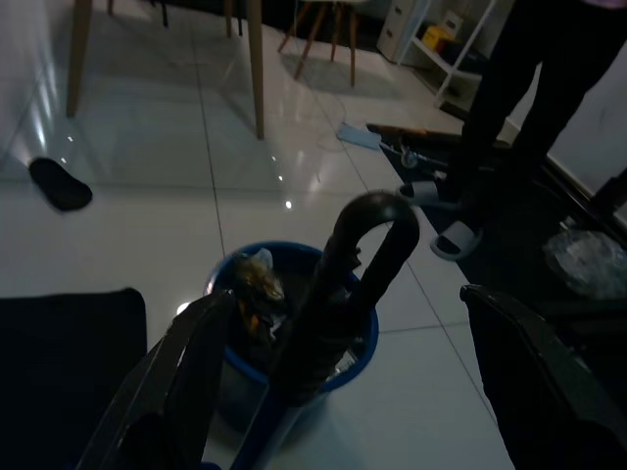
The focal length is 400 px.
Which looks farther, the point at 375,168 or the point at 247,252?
the point at 375,168

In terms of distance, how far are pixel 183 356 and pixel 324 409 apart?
2.556ft

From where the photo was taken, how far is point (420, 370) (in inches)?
36.09

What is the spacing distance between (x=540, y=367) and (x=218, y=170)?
118.8 centimetres

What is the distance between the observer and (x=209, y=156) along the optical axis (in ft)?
4.038

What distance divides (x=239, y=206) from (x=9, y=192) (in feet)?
1.788

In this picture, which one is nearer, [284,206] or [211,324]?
[211,324]

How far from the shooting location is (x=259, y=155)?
4.294 feet

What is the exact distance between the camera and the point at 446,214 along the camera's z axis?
1.395 meters

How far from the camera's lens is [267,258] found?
0.668 m

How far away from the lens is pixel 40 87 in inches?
47.78

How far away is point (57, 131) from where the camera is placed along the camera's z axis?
1103mm

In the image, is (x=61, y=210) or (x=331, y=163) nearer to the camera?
(x=61, y=210)

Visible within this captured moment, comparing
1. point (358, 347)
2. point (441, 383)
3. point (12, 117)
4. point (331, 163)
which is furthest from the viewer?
point (331, 163)

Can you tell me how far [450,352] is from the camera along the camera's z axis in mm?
982

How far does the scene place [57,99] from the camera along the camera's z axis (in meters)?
1.197

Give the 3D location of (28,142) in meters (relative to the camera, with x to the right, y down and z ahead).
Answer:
(-0.768, -0.244, 1.045)

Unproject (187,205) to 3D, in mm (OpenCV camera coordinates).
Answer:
(-345, -75, 1060)

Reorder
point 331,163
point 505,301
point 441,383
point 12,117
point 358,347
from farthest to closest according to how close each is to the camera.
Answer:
point 331,163 > point 12,117 > point 441,383 > point 358,347 > point 505,301

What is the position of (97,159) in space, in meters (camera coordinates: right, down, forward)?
(-0.601, -0.204, 1.077)

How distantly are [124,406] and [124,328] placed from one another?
2.641ft

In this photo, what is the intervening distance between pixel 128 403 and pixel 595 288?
1560mm

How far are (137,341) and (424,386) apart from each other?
62.3 centimetres
